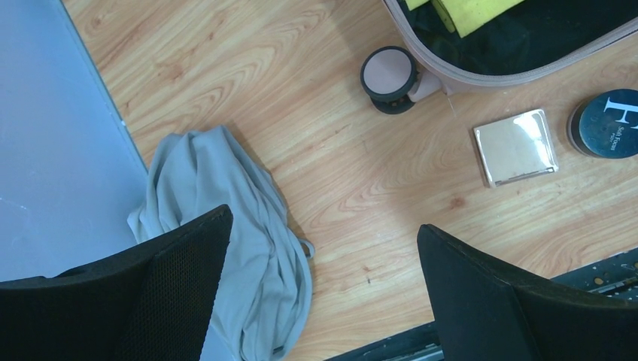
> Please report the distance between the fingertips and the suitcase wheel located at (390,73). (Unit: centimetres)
21.6 centimetres
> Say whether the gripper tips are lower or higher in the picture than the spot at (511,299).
higher
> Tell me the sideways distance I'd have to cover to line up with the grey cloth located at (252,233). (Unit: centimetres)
left: 8.3 centimetres
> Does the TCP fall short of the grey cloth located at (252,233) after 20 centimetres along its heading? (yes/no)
no
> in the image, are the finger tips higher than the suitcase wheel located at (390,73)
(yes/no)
no
